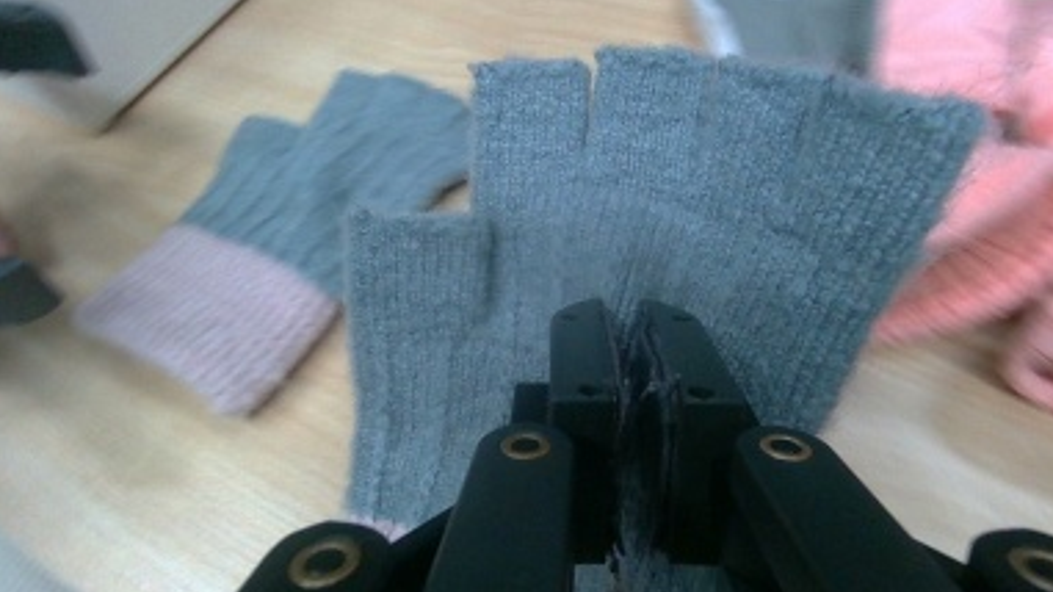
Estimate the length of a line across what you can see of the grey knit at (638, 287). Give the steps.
Actual span ≈ 9.4 cm
Opposite edges: (349, 287), (891, 287)
Apparent span = 891 - 349 = 542 px
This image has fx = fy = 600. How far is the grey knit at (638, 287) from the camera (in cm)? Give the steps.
Depth = focal length · actual span / apparent span = 600 · 9.4 / 542 = 10.4 cm
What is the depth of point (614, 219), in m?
0.108
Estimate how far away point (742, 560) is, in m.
0.071
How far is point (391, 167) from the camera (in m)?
0.242
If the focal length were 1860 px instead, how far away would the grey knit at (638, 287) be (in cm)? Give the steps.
Depth = focal length · actual span / apparent span = 1860 · 9.4 / 542 = 32.3 cm
